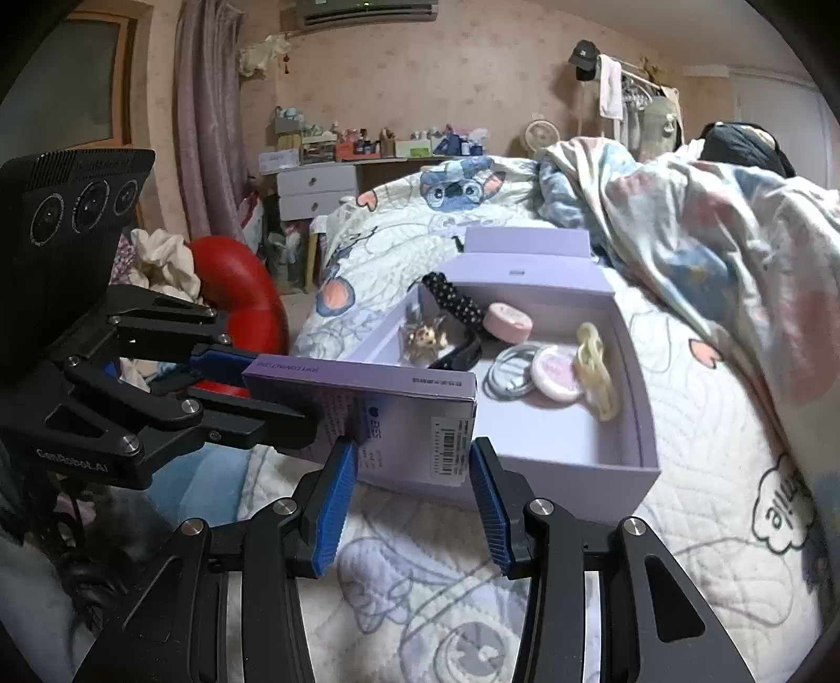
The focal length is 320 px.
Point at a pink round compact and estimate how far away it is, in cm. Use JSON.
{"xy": [505, 323], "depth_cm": 29.9}
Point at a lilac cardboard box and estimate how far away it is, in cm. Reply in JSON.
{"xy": [596, 468], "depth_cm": 13.4}
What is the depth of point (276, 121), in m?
1.325
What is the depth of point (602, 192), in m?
0.555
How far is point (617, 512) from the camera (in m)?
0.146
